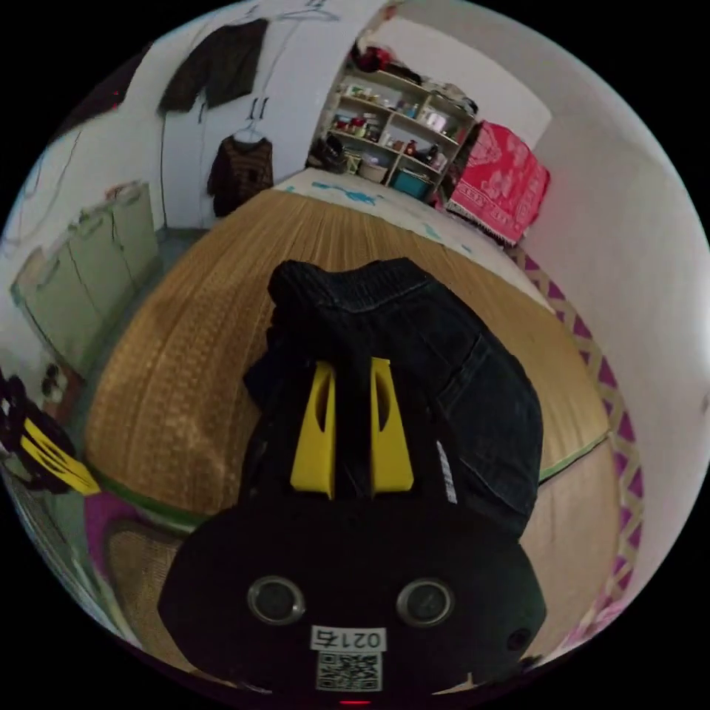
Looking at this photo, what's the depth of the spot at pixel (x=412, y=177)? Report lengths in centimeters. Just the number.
163
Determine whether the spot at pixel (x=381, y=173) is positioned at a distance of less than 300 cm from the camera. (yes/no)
yes
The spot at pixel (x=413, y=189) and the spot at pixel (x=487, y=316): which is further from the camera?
spot at pixel (x=413, y=189)
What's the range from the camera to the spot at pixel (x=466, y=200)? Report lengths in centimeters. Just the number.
150
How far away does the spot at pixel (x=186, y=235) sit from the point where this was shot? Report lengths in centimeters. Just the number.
154
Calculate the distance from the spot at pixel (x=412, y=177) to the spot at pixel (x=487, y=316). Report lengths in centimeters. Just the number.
201
